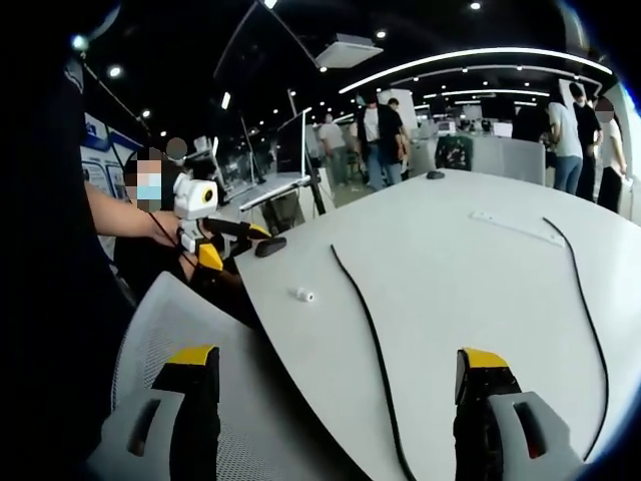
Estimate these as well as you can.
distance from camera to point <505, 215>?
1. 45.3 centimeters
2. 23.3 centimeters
1
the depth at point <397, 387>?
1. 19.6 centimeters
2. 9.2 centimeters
1
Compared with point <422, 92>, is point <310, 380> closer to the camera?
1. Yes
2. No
1
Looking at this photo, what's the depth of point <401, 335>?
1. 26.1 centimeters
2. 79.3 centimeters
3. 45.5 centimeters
1
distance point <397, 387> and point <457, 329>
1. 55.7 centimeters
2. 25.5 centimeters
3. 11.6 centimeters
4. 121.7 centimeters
3
